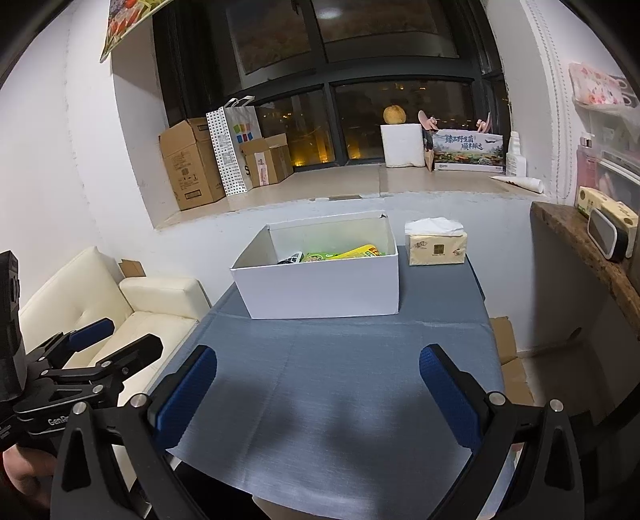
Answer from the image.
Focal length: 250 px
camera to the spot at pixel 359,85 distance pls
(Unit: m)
0.858

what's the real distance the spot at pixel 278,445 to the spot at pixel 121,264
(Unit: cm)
140.2

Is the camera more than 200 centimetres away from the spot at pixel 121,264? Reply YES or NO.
NO

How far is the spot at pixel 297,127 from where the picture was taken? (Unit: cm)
104.3

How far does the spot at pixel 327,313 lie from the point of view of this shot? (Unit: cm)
43.4

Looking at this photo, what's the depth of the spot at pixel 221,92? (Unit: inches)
39.8

